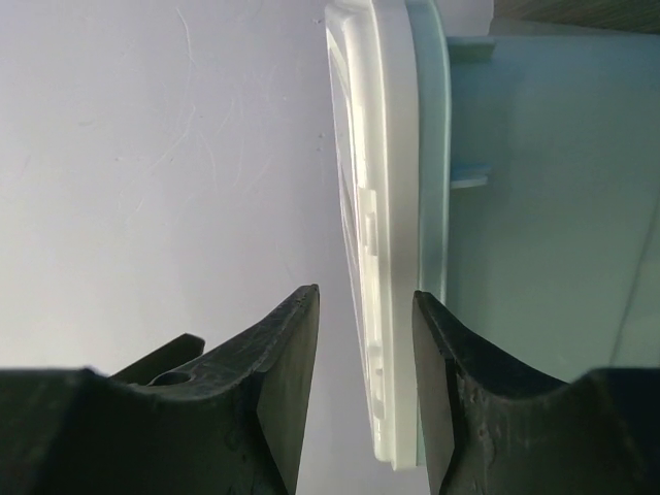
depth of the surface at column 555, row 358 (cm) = 20.4
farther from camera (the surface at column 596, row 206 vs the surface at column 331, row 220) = surface at column 331, row 220
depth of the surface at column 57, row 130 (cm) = 49.9
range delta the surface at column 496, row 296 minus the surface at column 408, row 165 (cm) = 4.0
